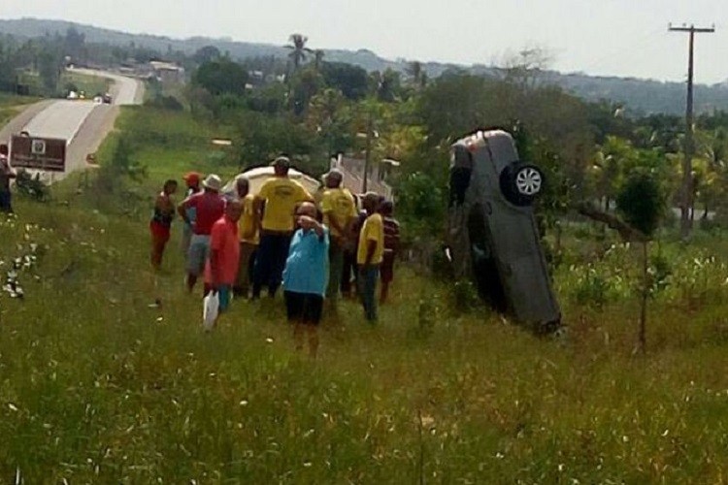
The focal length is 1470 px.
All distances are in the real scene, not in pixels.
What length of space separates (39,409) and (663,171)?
193 ft

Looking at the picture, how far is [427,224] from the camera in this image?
24797 mm

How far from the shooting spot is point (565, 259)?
23766 millimetres

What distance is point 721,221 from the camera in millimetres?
67312

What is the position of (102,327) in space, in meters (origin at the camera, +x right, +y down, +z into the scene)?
(-1.55, 0.50, 8.72)

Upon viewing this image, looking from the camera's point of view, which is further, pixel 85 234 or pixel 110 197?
pixel 110 197

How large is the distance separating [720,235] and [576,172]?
19.7 feet

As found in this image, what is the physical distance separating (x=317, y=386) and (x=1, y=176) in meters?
12.1

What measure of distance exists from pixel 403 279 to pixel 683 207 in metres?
33.6

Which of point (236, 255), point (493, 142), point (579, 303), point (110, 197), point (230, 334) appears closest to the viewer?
point (230, 334)

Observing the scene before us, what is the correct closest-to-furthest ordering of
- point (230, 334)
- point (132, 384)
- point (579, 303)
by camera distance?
1. point (132, 384)
2. point (230, 334)
3. point (579, 303)

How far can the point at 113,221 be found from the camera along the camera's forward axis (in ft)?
79.7

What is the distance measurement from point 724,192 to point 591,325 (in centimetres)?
5581

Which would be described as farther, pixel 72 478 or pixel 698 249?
pixel 698 249

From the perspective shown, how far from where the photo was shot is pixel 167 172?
68.1m

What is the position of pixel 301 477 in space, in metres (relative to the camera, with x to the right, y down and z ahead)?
(-0.26, 0.99, 6.16)

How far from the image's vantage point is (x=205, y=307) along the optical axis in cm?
1109

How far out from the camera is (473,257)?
1608cm

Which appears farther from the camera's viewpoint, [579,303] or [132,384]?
[579,303]

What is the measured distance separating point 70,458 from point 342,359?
467cm

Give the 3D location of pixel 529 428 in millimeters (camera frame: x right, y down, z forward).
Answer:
(899, 1009, 7980)

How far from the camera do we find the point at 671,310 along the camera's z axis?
17125mm

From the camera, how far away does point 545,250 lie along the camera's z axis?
17984mm
